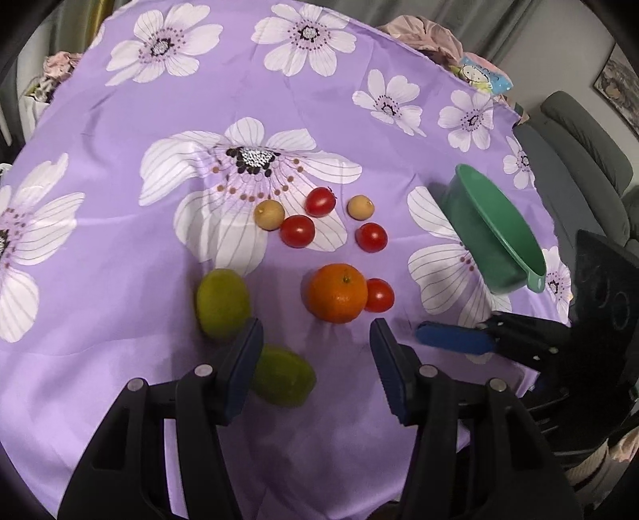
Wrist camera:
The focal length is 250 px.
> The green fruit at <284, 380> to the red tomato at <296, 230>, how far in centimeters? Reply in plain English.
Measured in 3D, the distance from the green fruit at <284, 380> to the red tomato at <296, 230> is 11.5 cm.
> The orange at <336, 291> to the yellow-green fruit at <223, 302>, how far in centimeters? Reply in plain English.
Measured in 3D, the distance from the orange at <336, 291> to the yellow-green fruit at <223, 302> is 7.1 cm.
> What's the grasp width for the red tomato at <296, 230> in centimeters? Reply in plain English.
To fit around the red tomato at <296, 230>, the fingers should spread 2.9 cm.
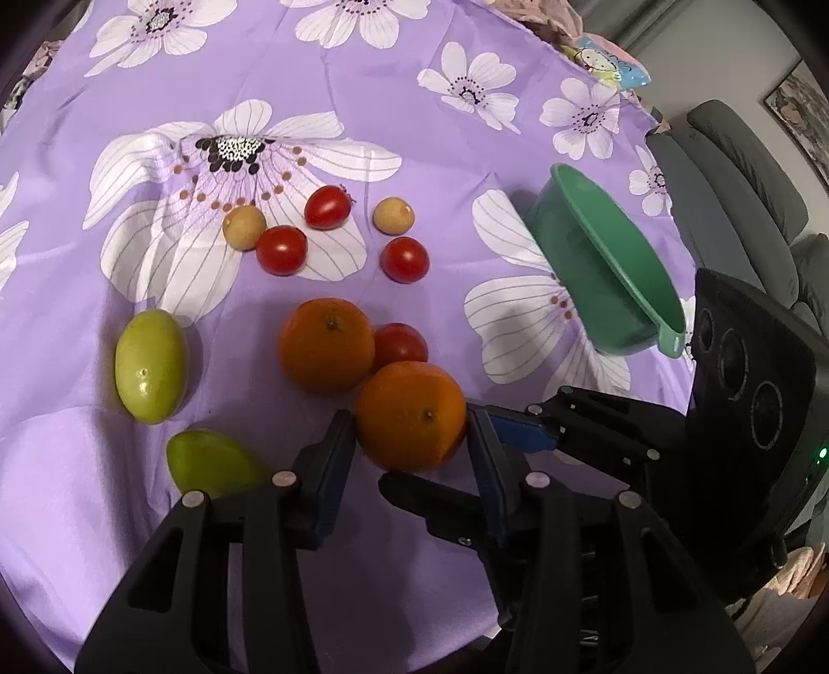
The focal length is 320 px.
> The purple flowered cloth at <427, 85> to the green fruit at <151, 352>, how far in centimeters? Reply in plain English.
Measured in 3D, the distance from the purple flowered cloth at <427, 85> to the green fruit at <151, 352> is 56.5 cm.
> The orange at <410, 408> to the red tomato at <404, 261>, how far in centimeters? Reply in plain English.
Measured in 3D, the distance from the orange at <410, 408> to the red tomato at <404, 261> is 10.2 cm.
